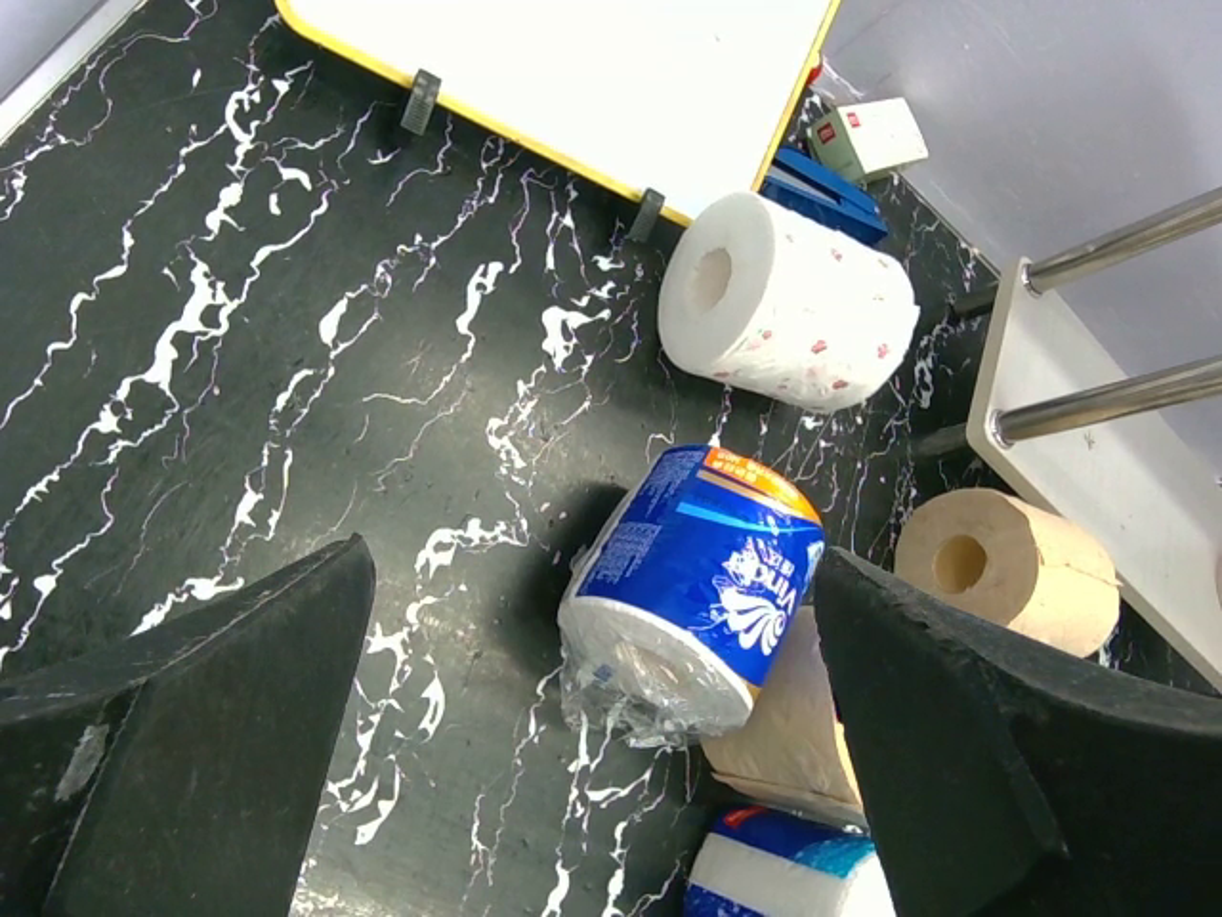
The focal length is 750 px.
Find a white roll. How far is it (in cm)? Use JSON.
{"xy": [778, 306], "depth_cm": 40.2}
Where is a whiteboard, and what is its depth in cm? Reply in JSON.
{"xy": [669, 96], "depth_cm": 44.2}
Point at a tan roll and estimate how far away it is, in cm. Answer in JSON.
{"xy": [999, 558], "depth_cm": 48.4}
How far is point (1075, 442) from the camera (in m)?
0.606
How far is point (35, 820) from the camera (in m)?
0.062
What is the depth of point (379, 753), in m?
0.341
